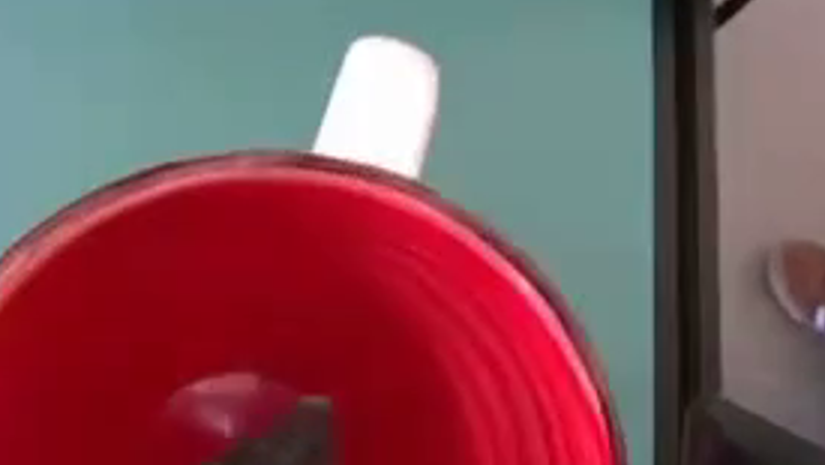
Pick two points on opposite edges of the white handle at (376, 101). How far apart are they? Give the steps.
Physical size ≈ 2.6 cm
Opposite edges: (331, 89), (435, 118)
Size in the image = √((435 - 331)² + (118 - 89)²) = 108 px
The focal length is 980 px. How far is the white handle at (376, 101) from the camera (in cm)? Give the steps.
Distance from the camera = focal length × physical size / size in the image = 980 × 2.6 / 108 = 23.6 cm
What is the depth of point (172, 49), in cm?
23.0
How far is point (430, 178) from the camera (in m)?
0.243
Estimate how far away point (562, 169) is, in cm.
25.4
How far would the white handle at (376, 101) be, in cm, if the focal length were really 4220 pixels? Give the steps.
Distance from the camera = focal length × physical size / size in the image = 4220 × 2.6 / 108 = 101.6 cm
